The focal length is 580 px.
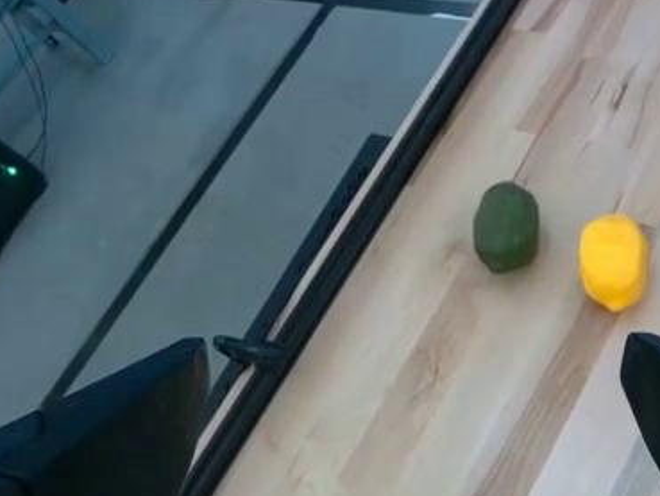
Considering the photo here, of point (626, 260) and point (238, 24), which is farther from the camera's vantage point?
point (238, 24)

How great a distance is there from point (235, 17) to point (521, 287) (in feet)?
8.169

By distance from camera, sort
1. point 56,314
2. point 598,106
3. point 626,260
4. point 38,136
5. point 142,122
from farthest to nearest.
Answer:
point 38,136
point 142,122
point 56,314
point 598,106
point 626,260

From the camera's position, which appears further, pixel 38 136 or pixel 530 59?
pixel 38 136

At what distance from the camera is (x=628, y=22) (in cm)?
52.9

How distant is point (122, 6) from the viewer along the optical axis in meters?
3.248

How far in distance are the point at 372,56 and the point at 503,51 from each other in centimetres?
152.6

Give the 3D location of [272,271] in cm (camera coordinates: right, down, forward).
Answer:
(-17.2, 7.2, 177.8)

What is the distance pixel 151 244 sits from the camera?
2.135 m

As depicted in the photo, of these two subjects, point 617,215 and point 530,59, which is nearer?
point 617,215

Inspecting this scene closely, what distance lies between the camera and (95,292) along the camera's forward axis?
2.162 m

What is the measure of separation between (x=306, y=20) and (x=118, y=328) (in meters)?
1.382

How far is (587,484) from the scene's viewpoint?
36.7 cm

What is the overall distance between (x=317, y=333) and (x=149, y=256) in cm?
170.2

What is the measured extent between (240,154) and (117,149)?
0.746 meters

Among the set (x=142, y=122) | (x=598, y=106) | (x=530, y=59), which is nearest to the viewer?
(x=598, y=106)

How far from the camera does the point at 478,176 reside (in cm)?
52.6

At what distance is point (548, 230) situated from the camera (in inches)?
18.41

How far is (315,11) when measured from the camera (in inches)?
92.38

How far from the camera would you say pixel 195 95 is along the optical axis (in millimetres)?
2465

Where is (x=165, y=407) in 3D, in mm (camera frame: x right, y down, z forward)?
(-25, 24, 90)

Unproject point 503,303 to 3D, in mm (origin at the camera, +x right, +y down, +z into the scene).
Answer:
(139, 45, 455)

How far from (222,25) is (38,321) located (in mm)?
1473
